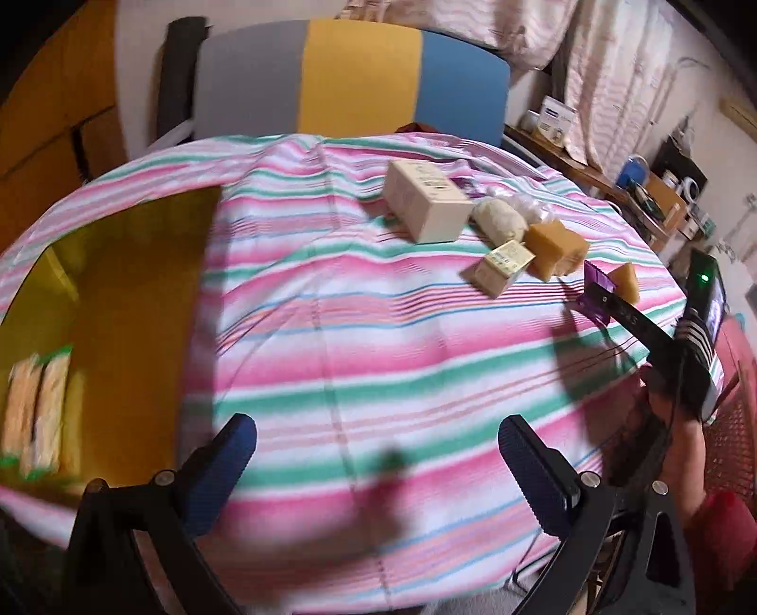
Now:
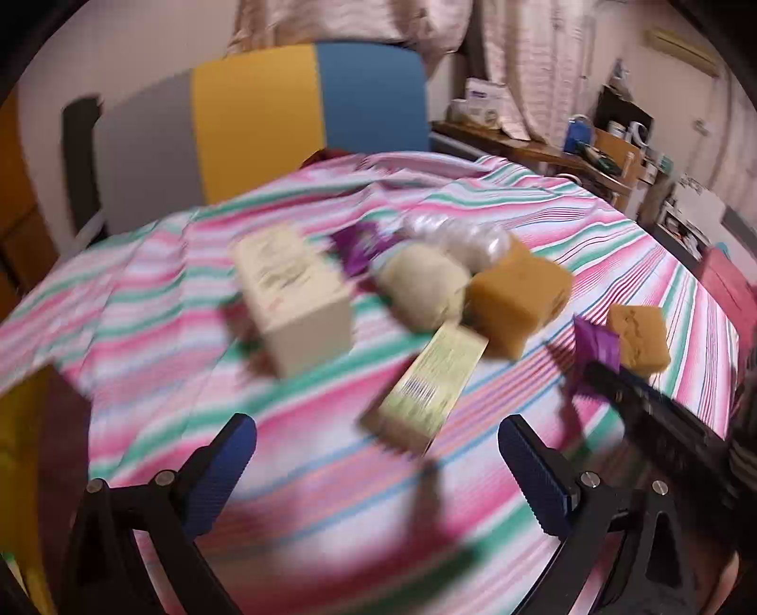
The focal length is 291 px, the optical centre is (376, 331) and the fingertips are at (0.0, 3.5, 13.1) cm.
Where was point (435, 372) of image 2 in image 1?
[509, 254]
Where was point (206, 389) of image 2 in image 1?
[362, 234]
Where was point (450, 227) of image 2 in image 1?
[520, 197]
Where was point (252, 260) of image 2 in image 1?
[412, 171]
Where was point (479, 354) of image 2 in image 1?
[530, 258]
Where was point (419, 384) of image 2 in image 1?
[501, 255]
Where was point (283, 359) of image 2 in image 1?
[425, 227]
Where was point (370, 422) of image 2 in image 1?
[467, 276]
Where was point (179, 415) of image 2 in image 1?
[343, 240]
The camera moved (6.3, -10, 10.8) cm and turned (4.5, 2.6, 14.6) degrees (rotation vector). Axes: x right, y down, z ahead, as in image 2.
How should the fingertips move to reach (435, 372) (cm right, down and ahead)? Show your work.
Same point in image 1: (509, 254)
Lens distortion: too large to triangulate
Depth ≈ 14.6 cm
Right of the camera = (x - centre x) × depth / focal length = (435 - 376) × 14.6 / 291 = 3.0 cm
Down from the camera = (y - centre y) × depth / focal length = (372 - 331) × 14.6 / 291 = 2.1 cm
From the fingertips = (right, down, depth) - fingertips = (3.0, 2.1, 14.6) - (0.0, 3.5, 13.1) = (3.0, -1.4, 1.5) cm
Between the fingers? no
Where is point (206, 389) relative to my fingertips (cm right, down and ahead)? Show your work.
Same point in image 1: (362, 234)
Lens distortion: too large to triangulate
Depth ≈ 15.8 cm
Right of the camera ≈ -10.6 cm
Down from the camera ≈ 3.7 cm
From the fingertips = (right, down, depth) - fingertips = (-10.6, 3.7, 15.8) - (0.0, 3.5, 13.1) = (-10.6, 0.2, 2.7) cm
Between the fingers? no
